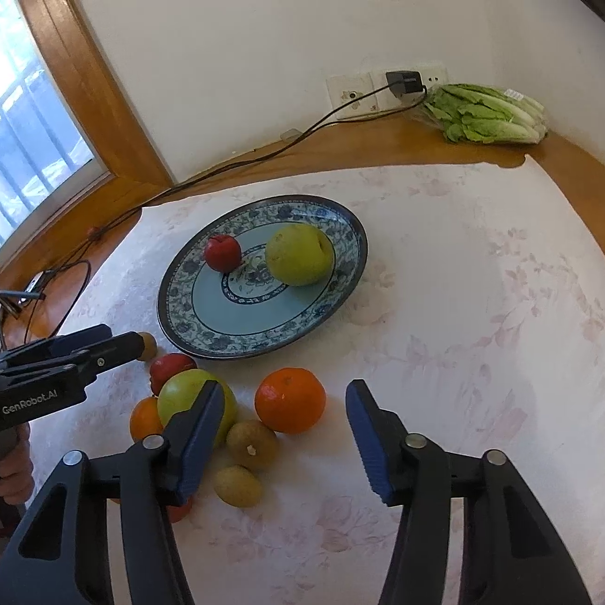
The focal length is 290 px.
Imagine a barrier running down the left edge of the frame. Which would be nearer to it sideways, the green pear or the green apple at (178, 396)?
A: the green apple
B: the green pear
A
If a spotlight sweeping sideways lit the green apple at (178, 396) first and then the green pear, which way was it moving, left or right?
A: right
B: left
A
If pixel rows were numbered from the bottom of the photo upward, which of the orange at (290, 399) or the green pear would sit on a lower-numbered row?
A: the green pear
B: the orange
B
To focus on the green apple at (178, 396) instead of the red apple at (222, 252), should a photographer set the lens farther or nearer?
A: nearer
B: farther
A
